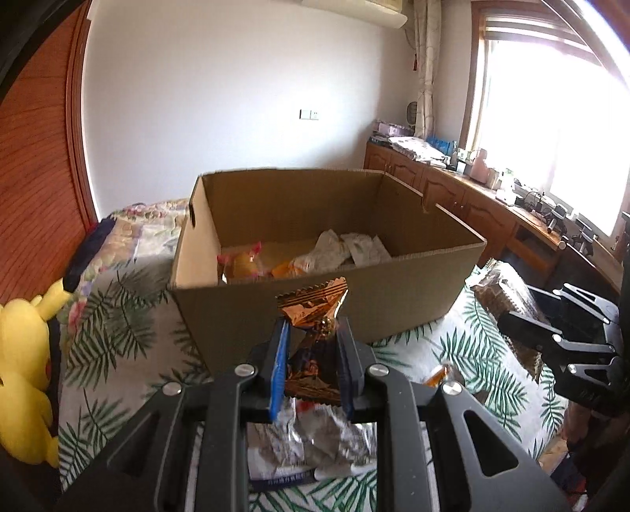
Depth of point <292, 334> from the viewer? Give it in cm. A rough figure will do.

11

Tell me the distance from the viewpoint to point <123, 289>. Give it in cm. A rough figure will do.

27

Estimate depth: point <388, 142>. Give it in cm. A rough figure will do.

177

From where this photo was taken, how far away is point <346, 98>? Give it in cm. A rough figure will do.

171

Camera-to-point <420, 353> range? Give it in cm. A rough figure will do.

25

